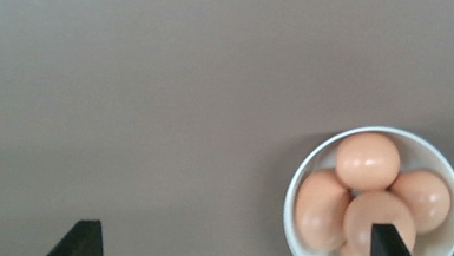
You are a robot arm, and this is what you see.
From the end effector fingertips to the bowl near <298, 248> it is 16 cm.
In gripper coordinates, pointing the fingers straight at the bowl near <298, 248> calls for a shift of 3 cm to the right and 8 cm down.
